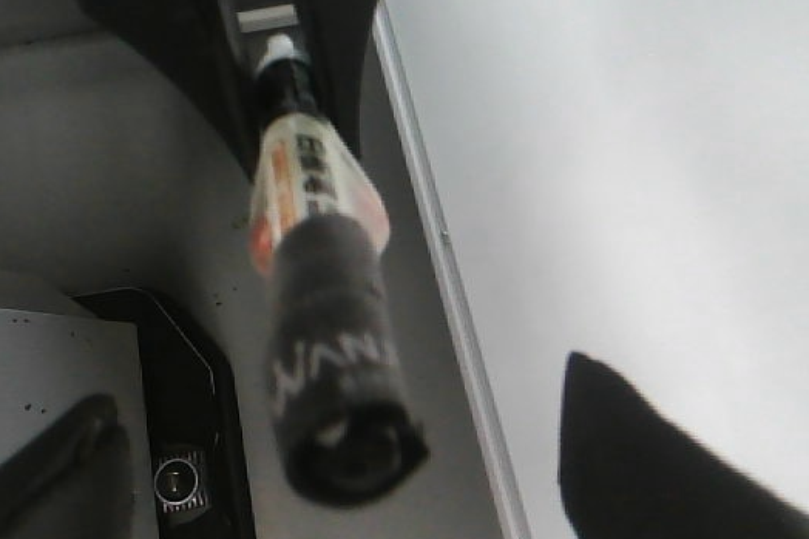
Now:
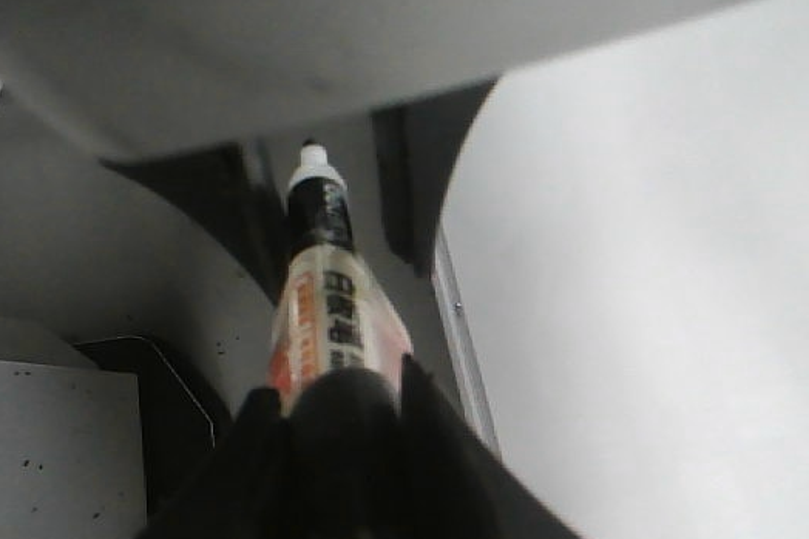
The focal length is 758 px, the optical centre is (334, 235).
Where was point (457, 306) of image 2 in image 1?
[444, 234]
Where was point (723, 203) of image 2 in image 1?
[700, 115]
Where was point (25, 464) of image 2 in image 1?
[27, 408]
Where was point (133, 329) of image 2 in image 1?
[131, 282]
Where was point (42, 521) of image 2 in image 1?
hidden
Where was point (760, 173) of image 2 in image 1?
[736, 83]
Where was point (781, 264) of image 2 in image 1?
[756, 172]
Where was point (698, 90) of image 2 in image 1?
[677, 3]
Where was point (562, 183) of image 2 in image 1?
[545, 106]
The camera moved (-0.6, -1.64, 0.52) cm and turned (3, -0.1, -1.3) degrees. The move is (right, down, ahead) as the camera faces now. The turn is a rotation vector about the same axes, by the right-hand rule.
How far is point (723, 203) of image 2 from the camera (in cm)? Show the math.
Same point in image 1: (700, 115)
Lens distortion: small
Without the rotation = (700, 115) rotated by (-3, 0.1, 1.3) degrees = (701, 164)
Parallax in y = 164 − 203 = -39 px
Pixels from centre = 164 − 235 = -71 px
Depth = (focal length × move down − pixels from centre × move ahead) / parallax = (758 × (-1.64) − (-71) × 0.52) / (-39) = (-1243.12 − (-36.92)) / (-39) = -1206.2 / (-39) = 30.9 cm
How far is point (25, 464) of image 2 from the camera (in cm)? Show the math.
Same point in image 1: (27, 408)
Lens distortion: small
Without the rotation = (27, 408) rotated by (-3, 0.1, 1.3) degrees = (20, 443)
Parallax in y = 443 − 464 = -21 px
Pixels from centre = 443 − 235 = 208 px
Depth = (focal length × move down − pixels from centre × move ahead) / parallax = (758 × (-1.64) − 208 × 0.52) / (-21) = (-1243.12 − 108.16) / (-21) = -1351.28 / (-21) = 64.3 cm
